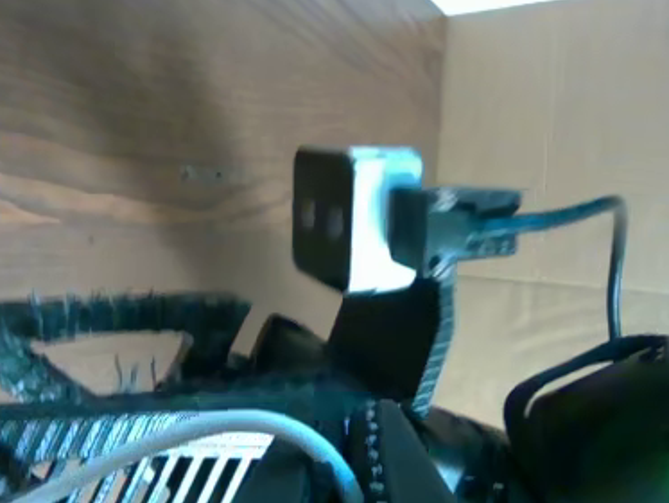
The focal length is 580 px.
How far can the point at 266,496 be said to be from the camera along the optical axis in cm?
6.5

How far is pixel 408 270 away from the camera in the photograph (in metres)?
0.163

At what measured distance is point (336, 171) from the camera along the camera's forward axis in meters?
0.163

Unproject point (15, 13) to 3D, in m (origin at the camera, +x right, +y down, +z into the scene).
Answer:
(-0.184, -0.137, 0.331)

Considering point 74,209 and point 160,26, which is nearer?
point 74,209

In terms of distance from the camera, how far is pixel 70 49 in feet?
1.191

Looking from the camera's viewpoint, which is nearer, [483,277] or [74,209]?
[74,209]

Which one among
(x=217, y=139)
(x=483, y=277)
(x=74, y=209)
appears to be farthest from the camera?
(x=483, y=277)

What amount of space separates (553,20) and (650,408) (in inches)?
31.50

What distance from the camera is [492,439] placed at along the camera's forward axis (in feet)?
0.648

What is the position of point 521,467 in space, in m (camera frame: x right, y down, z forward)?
(0.060, 0.069, 0.187)

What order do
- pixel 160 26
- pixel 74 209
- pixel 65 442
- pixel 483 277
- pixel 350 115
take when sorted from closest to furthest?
pixel 65 442
pixel 74 209
pixel 160 26
pixel 350 115
pixel 483 277

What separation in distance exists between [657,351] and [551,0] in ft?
2.616

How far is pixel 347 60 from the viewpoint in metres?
0.658

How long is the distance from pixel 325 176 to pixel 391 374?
70 millimetres

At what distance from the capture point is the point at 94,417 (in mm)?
114

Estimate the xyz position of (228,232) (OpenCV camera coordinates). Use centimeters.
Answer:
(-9.1, -1.7, 50.7)

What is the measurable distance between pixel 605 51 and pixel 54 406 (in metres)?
0.858

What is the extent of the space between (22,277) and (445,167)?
678mm

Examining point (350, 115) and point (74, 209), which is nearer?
point (74, 209)

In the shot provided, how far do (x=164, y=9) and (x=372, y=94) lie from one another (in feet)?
1.116

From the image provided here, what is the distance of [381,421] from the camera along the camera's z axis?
0.276 ft

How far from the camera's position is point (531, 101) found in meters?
0.840
